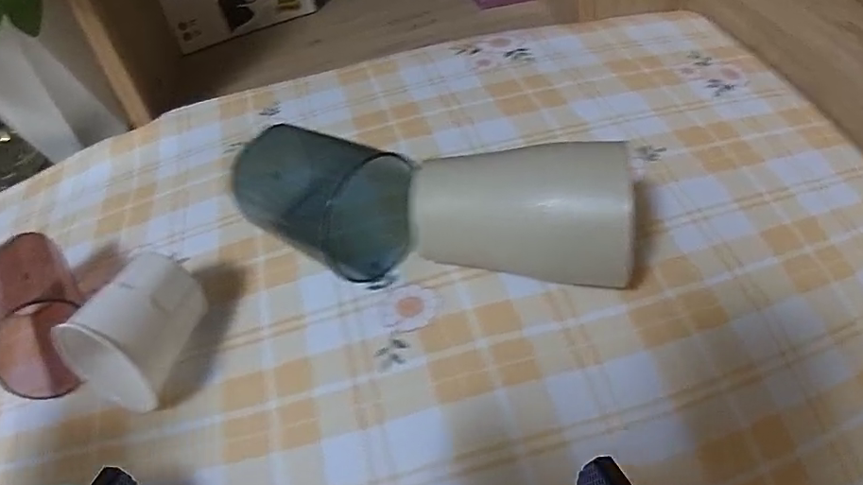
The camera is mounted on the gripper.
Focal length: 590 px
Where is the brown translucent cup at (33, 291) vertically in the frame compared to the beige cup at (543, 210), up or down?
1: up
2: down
2: down

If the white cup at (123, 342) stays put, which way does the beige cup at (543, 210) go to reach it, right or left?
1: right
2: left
2: left

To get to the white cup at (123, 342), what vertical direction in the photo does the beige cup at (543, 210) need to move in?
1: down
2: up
1: down

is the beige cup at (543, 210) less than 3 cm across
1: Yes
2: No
2: No

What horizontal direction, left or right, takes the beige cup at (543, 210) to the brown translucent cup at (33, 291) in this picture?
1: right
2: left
2: left

